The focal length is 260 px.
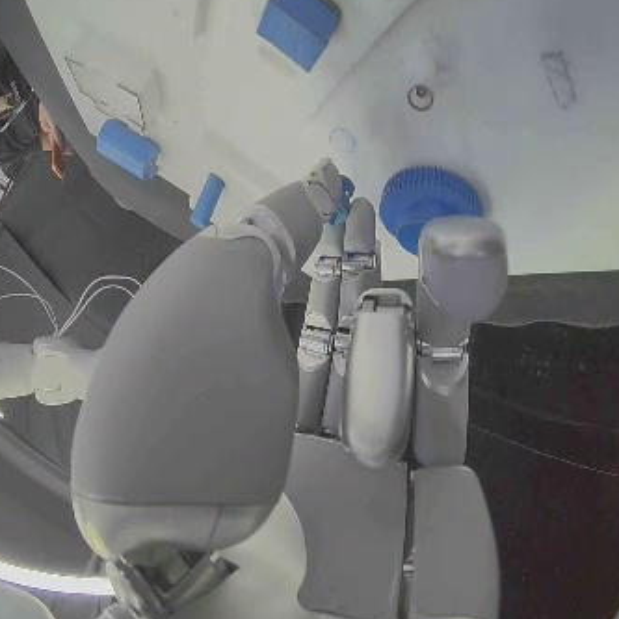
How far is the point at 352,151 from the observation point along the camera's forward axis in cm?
12.3

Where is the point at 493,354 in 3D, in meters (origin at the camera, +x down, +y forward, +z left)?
(0.098, 0.568, -0.482)

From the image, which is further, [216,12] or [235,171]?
[235,171]

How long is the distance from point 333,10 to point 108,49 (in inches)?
5.77

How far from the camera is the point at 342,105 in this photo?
0.328ft

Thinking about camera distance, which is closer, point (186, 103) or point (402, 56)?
point (402, 56)

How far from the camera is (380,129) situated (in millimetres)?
104

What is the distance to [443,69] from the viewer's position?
0.069 m

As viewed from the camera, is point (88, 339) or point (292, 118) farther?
point (88, 339)

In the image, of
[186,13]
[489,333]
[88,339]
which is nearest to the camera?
[186,13]

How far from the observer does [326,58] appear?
0.257ft

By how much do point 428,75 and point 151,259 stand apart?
1.554 metres

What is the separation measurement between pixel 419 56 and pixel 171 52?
125 mm

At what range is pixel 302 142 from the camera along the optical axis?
0.431ft

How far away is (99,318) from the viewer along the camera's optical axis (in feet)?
3.516

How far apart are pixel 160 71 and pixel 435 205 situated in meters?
0.173

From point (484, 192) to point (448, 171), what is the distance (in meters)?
0.022

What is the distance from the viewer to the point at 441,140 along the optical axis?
0.094 m

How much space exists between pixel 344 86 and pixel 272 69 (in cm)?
3.4

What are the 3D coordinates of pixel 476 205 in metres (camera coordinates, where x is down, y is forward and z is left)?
(-0.039, 0.108, -0.085)

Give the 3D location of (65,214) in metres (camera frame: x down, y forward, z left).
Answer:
(-0.425, 0.967, 1.397)

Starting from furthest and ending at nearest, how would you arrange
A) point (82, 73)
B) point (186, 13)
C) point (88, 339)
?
1. point (88, 339)
2. point (82, 73)
3. point (186, 13)

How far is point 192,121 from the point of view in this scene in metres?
0.150
